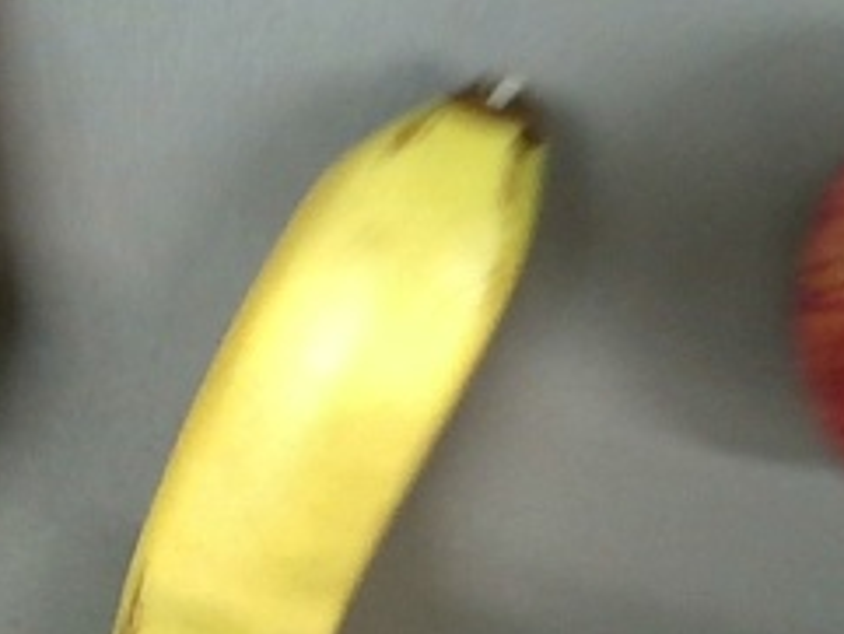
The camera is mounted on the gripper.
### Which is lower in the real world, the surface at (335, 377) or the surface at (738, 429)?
The surface at (738, 429) is lower.

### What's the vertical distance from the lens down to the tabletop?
It's 0.23m up.

